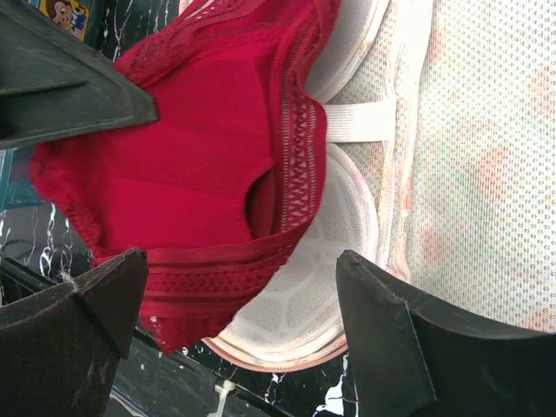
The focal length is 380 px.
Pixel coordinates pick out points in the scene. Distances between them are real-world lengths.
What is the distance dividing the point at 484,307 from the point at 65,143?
0.24m

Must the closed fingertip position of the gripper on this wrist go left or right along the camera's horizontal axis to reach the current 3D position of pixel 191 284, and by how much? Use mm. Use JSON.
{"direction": "left", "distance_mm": 22}

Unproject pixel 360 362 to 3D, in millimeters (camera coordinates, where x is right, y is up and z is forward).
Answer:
(25, -47, 116)

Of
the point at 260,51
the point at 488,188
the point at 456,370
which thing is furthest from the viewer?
the point at 488,188

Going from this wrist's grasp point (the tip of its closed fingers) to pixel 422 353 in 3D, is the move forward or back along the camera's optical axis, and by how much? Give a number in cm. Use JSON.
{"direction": "back", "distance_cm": 7.5}

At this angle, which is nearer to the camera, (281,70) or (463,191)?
(281,70)

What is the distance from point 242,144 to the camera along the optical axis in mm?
167

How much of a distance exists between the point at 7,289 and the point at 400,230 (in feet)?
1.69

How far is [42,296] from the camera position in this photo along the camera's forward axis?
90 millimetres

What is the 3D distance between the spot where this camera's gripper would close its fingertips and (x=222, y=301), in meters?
0.03

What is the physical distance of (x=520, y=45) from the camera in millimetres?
199

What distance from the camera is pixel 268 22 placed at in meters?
0.17

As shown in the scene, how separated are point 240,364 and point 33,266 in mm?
359

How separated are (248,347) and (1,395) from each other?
0.18m

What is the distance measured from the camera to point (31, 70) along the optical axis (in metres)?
0.16

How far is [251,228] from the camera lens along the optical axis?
0.560 feet

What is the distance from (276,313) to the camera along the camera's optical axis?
0.804 feet

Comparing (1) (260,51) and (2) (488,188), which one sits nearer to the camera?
(1) (260,51)

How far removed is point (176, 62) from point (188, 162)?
0.156ft

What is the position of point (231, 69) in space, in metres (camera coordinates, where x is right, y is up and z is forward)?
(-0.020, 0.061, 0.164)

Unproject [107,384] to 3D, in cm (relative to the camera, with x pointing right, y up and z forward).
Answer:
(-5.1, -5.2, 10.8)

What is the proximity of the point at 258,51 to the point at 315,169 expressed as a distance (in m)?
0.06

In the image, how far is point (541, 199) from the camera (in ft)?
0.63

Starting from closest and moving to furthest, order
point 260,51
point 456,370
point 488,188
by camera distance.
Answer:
point 456,370
point 260,51
point 488,188

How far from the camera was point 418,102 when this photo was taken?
0.22m

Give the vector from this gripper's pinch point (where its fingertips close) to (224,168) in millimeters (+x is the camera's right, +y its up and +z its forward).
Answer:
(-9, 37, 22)

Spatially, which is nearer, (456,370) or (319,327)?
(456,370)
